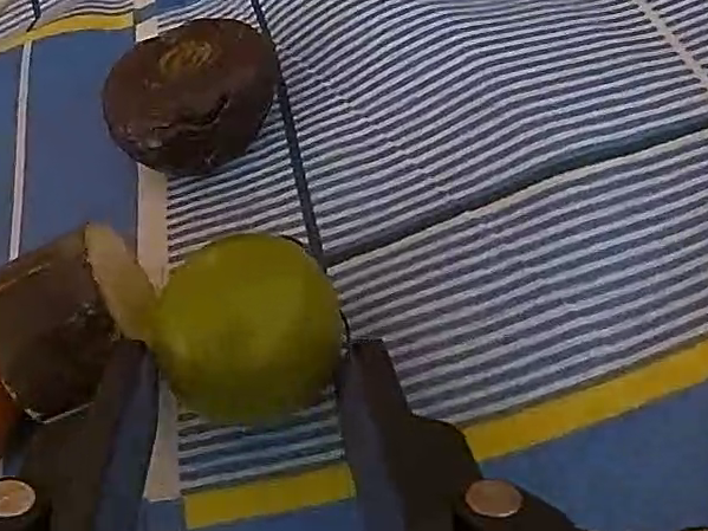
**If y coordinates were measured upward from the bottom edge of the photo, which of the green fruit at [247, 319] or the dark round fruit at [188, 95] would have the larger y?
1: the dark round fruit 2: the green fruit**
1: the dark round fruit

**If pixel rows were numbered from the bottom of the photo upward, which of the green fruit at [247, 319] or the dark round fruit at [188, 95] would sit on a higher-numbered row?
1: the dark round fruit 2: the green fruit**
1: the dark round fruit

